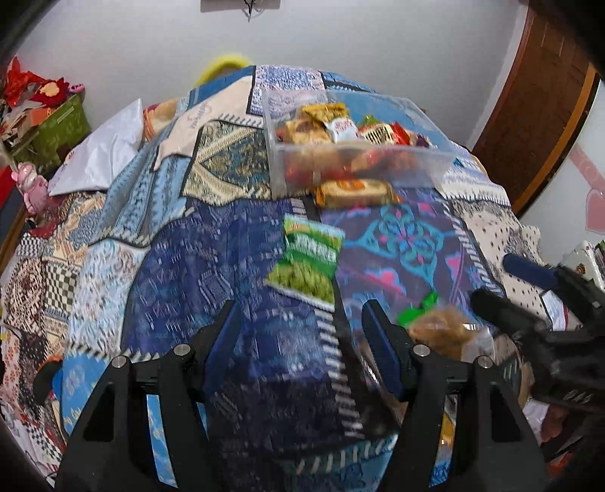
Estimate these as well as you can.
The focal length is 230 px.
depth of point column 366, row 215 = 24.3 cm
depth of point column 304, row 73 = 45.2 cm
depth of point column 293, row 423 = 12.4 cm
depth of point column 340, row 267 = 20.9 cm
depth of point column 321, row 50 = 97.6 cm
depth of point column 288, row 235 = 20.3 cm
